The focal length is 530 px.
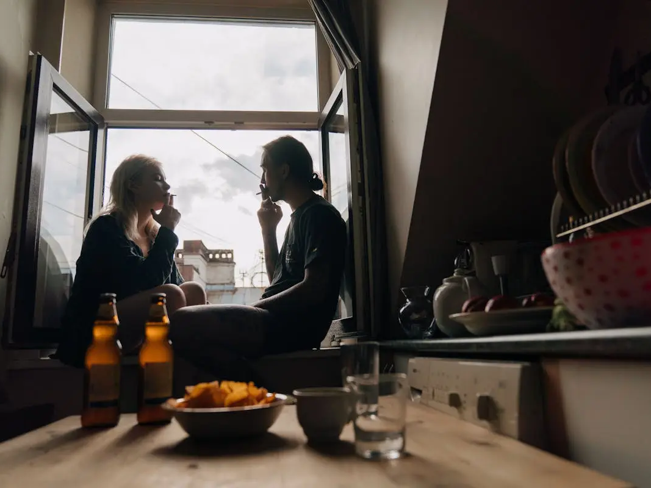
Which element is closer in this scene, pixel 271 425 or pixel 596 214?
pixel 271 425

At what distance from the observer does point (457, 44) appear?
1.43 metres

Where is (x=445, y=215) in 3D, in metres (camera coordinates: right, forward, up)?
(0.39, 1.72, 0.10)

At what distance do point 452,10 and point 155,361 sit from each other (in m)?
1.12

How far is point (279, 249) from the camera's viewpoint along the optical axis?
2.48 metres

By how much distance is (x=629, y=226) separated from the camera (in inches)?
41.7

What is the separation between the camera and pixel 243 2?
2849 mm

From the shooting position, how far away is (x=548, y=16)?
138 cm

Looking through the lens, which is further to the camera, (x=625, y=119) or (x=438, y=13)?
(x=438, y=13)

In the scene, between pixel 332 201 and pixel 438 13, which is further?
pixel 332 201

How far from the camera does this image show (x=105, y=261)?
5.90 ft

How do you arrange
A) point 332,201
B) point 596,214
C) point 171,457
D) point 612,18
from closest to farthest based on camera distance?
point 171,457 < point 596,214 < point 612,18 < point 332,201

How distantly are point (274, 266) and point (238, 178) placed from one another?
63cm

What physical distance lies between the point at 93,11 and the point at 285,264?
1.80 metres

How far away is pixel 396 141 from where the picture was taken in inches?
75.2

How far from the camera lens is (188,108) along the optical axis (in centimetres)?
277

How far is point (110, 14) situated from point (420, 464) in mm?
2935

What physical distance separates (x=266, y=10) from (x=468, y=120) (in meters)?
1.76

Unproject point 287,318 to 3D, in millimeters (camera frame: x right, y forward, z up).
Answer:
(-132, 1806, -254)

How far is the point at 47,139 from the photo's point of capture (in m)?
2.09

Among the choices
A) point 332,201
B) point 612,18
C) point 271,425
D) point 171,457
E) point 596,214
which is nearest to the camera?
point 171,457

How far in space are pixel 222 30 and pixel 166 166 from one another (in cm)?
85

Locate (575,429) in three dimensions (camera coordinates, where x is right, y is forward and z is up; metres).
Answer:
(0.33, 0.69, -0.24)
